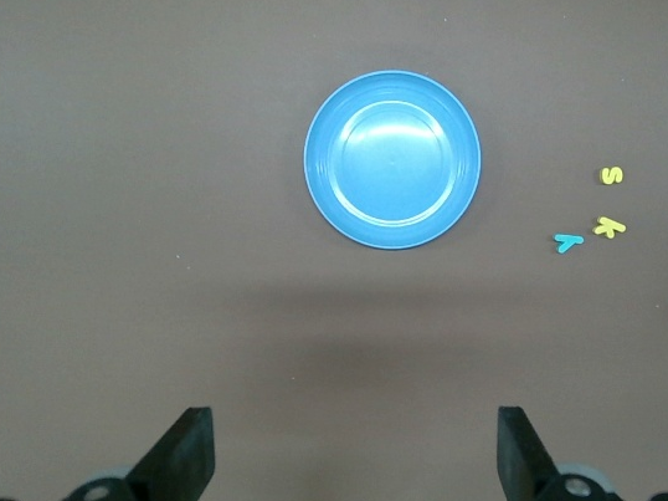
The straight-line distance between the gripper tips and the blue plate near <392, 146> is 42.2 cm.
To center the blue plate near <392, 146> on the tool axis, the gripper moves 1.6 cm to the right and 13.0 cm up.
